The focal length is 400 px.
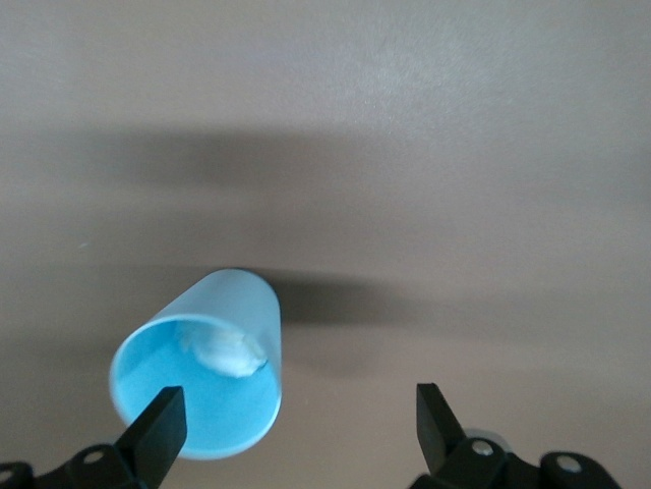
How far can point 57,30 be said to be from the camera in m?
0.203

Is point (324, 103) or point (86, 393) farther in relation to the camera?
point (86, 393)

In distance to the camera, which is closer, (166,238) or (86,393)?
(166,238)

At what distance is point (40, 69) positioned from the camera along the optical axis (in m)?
0.209

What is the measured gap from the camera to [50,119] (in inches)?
8.53

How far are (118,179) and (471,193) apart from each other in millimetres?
205

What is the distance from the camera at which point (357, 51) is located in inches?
8.07

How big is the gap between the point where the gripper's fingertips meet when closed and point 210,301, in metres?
0.065

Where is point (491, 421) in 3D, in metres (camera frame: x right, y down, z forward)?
(0.117, 0.125, 0.279)

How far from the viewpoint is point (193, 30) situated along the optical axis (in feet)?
0.664

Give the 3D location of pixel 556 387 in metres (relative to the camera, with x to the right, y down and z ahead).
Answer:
(0.158, 0.098, 0.269)

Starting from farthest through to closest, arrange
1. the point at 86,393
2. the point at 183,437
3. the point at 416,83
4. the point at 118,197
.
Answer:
1. the point at 86,393
2. the point at 118,197
3. the point at 416,83
4. the point at 183,437

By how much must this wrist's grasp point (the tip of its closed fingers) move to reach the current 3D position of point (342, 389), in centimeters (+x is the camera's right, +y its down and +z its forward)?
(2.1, 3.9, 10.7)

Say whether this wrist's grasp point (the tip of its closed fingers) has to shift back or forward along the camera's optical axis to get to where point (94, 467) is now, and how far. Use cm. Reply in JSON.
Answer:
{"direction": "back", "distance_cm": 6.5}

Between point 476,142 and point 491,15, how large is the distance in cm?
6.3

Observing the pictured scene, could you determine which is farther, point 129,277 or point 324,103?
point 129,277

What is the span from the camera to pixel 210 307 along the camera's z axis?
186mm

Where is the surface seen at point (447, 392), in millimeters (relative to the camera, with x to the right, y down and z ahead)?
(82, 101, 271)

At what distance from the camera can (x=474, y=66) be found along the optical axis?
0.679 ft

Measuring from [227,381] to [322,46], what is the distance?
196 millimetres

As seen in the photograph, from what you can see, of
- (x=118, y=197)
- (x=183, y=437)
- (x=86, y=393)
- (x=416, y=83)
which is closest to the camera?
(x=183, y=437)

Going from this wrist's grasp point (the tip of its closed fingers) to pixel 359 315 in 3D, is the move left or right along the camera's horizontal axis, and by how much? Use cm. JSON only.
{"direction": "right", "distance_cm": 3.1}

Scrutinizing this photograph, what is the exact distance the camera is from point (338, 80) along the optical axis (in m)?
0.210

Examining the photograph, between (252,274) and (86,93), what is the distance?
0.135 m

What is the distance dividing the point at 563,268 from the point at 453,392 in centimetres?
10.9

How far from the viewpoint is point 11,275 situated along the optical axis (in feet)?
0.806

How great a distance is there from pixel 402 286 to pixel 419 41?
0.455 ft
